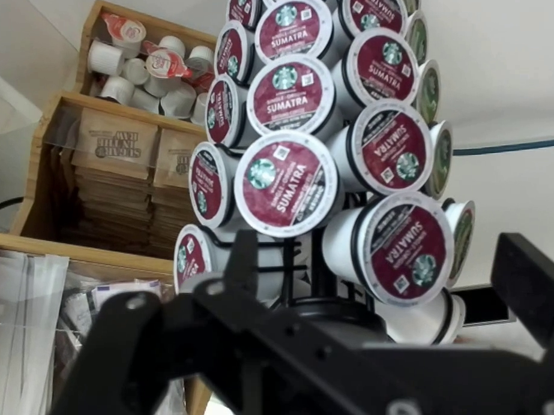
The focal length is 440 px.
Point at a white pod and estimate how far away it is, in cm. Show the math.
Location: (389, 241)
Opposite edges: (373, 202), (408, 306)
Apparent size = sqrt((408 - 373)^2 + (306 - 202)^2) = 110 px
True size ≈ 4.6 cm
Distance = focal length * true size / apparent size = 440 * 4.6 / 110 = 18.4 cm
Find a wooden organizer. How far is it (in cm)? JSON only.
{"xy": [98, 264], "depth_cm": 31.3}
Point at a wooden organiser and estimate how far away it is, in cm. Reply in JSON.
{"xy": [159, 27], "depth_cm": 46.3}
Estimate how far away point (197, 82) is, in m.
0.479
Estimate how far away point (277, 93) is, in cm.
22.0
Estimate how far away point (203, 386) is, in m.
0.340
